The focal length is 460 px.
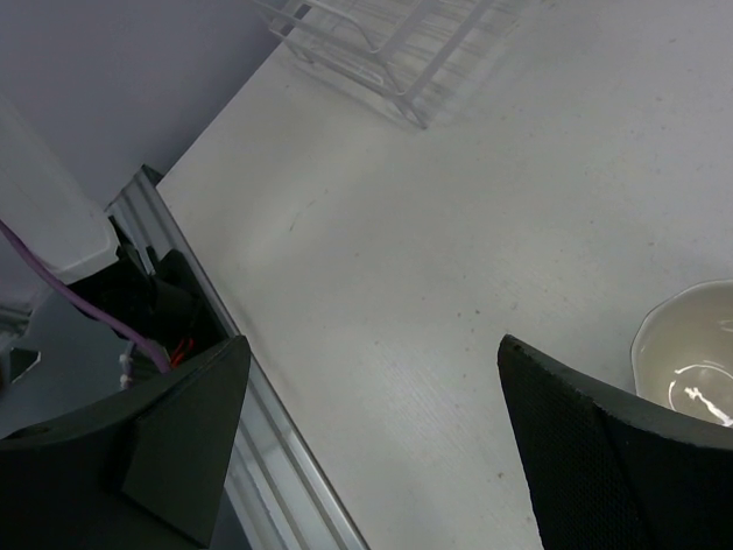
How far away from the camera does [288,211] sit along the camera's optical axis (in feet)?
1.686

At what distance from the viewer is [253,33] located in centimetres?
64.7

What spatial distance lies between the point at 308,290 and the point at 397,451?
180mm

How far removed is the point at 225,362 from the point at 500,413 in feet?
0.855

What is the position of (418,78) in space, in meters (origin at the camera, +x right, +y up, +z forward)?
(0.047, 0.177, 0.413)

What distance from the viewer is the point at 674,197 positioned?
32.6cm

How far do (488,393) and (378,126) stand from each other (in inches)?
11.85

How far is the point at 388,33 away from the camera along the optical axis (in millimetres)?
538

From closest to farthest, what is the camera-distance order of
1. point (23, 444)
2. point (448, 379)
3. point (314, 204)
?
point (23, 444), point (448, 379), point (314, 204)

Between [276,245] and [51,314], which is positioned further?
[51,314]

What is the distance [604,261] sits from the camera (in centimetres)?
33.5

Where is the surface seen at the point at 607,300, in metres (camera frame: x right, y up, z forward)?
(0.174, -0.018, 0.324)

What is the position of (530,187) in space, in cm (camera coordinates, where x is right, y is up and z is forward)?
(13.9, 7.4, 38.4)

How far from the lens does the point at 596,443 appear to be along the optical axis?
0.081 metres

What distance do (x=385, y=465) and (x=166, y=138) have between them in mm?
565

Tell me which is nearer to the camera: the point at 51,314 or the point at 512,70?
the point at 512,70

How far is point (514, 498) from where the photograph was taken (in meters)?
0.309

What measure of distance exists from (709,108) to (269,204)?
0.420m

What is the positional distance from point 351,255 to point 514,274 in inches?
6.28

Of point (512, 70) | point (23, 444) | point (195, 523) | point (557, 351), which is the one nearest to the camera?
point (23, 444)

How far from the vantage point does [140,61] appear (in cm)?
59.3

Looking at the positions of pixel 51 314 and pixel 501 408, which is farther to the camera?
pixel 51 314

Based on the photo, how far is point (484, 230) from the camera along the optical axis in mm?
391
